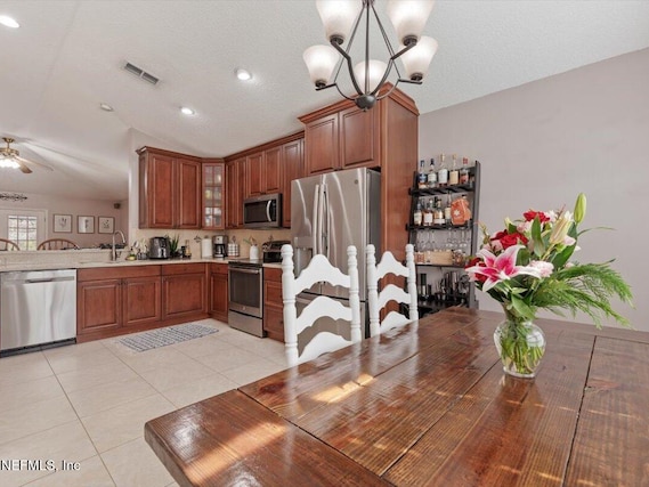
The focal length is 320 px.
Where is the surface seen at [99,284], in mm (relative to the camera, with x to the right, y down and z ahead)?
(-2585, 472, 3623)

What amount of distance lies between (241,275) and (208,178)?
74.7 inches

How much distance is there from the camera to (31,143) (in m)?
5.42

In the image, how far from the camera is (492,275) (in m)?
0.90

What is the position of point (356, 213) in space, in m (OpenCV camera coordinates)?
(0.27, -0.26, 2.77)

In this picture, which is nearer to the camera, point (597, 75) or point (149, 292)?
point (597, 75)

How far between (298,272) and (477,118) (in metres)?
2.22

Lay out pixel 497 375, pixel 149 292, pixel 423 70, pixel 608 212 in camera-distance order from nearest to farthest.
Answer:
1. pixel 497 375
2. pixel 423 70
3. pixel 608 212
4. pixel 149 292

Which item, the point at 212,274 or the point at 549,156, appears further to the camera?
the point at 212,274

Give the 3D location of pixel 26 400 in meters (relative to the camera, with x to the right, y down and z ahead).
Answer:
(-2.11, 1.11, 2.22)

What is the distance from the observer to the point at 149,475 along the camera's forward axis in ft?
5.06

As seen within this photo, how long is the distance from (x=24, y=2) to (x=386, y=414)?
12.5 feet

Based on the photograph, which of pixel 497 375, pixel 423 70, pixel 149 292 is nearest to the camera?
pixel 497 375

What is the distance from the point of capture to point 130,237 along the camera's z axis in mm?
4474

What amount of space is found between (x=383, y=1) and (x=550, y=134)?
1.63 m

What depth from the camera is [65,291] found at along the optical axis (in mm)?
3366

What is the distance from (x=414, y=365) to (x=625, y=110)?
2.56m

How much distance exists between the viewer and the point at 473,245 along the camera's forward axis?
2758 mm

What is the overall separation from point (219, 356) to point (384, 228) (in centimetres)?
201

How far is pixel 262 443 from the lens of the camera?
622mm

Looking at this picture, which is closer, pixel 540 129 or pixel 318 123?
pixel 540 129

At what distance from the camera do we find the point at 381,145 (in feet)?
9.28

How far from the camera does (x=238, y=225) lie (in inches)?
187
